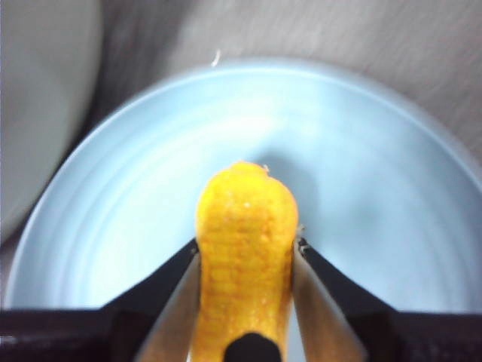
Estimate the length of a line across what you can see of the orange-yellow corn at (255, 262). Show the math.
Physical span ≈ 3.1 cm
Endpoints: (201, 261), (291, 264)
Span in pixels = sqrt((291 - 201)^2 + (264 - 261)^2) = 90 px
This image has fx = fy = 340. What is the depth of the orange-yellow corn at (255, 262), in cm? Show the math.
Distance = focal length * physical span / span in pixels = 340 * 3.1 / 90 = 11.7 cm
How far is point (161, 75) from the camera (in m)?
0.175
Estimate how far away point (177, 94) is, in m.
0.147
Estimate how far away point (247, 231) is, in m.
0.112
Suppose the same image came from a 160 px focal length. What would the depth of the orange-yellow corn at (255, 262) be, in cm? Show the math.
Distance = focal length * physical span / span in pixels = 160 * 3.1 / 90 = 5.5 cm
